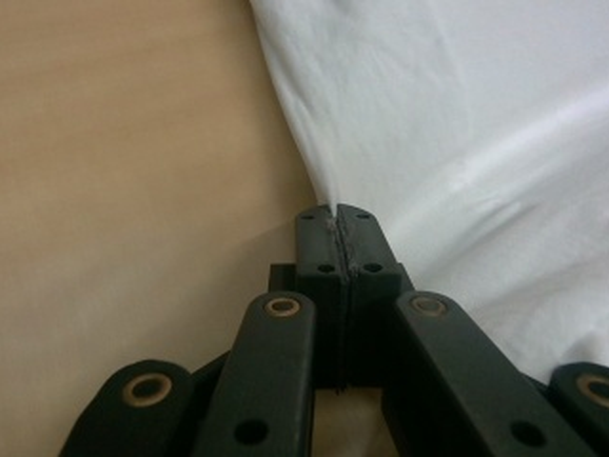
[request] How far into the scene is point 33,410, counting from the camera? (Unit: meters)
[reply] 0.102
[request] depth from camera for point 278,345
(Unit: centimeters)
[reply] 6.4
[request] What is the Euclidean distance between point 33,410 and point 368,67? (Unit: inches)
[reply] 6.2
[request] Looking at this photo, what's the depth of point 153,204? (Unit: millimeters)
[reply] 131
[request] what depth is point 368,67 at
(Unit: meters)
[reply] 0.165
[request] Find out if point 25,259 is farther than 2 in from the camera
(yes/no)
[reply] yes
